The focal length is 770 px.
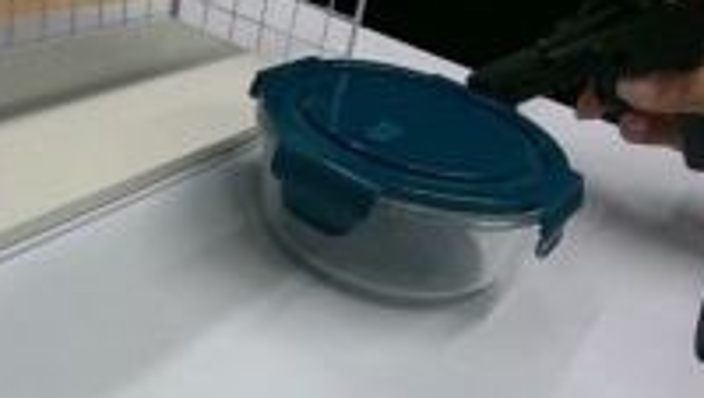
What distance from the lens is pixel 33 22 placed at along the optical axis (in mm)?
516

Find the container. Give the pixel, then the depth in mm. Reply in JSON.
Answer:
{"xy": [406, 181], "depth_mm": 328}

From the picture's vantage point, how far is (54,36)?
493mm

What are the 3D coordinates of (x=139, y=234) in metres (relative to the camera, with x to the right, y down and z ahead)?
(-0.099, 0.016, 0.346)

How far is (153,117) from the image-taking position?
0.422 metres

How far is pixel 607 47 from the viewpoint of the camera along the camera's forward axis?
15.75 inches

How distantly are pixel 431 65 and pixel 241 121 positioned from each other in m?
0.278

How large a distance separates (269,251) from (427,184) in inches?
3.29

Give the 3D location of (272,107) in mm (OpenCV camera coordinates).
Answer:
(-38, -43, 357)

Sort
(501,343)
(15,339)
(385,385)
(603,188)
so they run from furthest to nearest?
(603,188) > (501,343) > (385,385) > (15,339)

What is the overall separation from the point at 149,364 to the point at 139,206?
111 mm

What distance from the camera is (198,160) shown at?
0.410 m

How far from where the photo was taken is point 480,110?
410 millimetres

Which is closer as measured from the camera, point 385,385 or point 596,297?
point 385,385

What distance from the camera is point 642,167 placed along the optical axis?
581mm

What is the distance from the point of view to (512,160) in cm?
37.1

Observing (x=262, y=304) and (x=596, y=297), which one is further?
(x=596, y=297)
